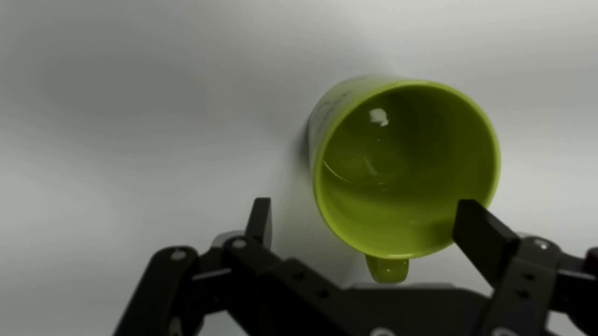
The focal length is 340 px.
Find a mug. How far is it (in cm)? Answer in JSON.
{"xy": [403, 143], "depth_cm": 23.1}
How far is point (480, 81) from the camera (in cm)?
22.8
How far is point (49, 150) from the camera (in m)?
0.235
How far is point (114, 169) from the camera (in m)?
0.240
